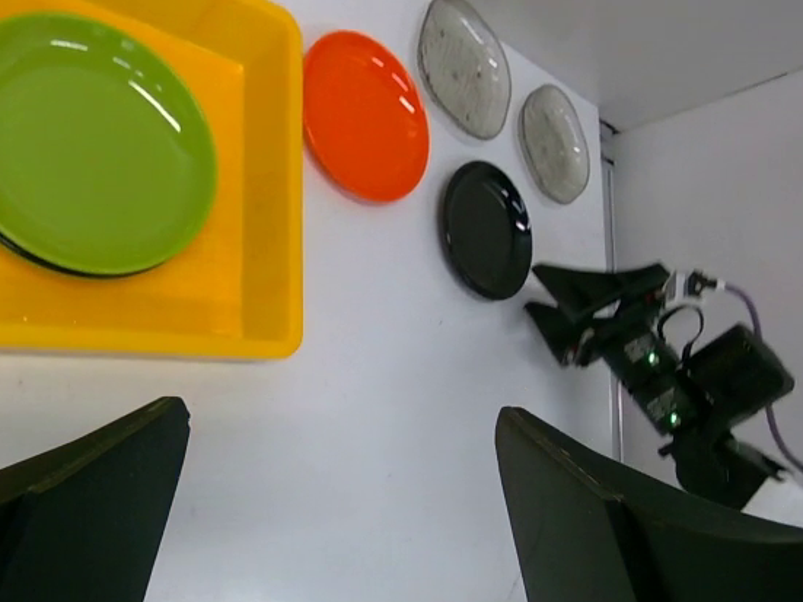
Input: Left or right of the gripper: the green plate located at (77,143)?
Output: Left
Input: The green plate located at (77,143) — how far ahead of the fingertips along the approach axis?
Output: 0.230 meters
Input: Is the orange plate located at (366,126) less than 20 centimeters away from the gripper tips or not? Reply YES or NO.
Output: NO
